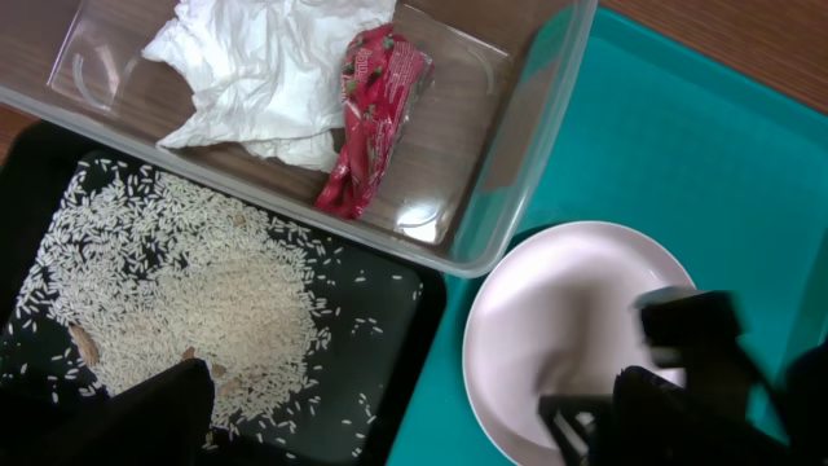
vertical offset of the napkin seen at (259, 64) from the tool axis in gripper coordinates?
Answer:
up: 5.3 centimetres
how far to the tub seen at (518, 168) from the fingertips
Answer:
15.5 centimetres
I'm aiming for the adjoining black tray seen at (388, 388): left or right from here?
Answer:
left
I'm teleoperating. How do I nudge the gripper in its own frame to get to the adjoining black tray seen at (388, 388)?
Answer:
left: 1.9 centimetres, down: 16.0 centimetres and forward: 15.1 centimetres
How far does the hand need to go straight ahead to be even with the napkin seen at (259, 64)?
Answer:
20.7 centimetres
